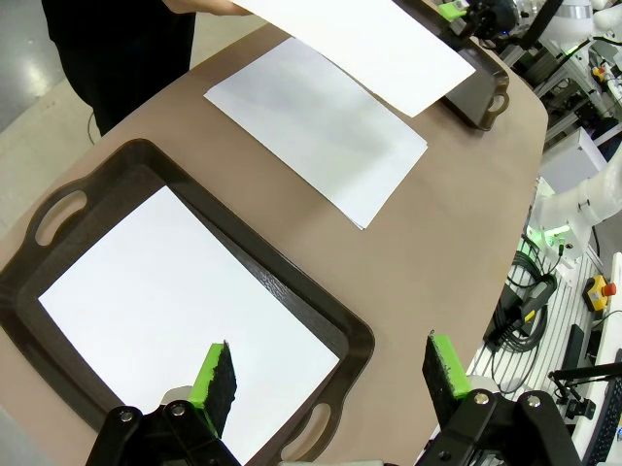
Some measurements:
Between point (260, 193) and point (495, 251), which is nearer the lens? Return JSON. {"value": "point (260, 193)"}
depth check: point (28, 141) beyond point (464, 116)? Return JSON. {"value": true}
Work out how far point (495, 251) is from point (464, 116). Use cm. Return JSON. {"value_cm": 25.9}
How far is point (312, 305) from me, looking through this camera, in cm? Return JSON. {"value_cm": 41.0}
Please determine how far apart point (40, 193) and point (312, 305) are. Use cm. Return JSON. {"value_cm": 133.1}
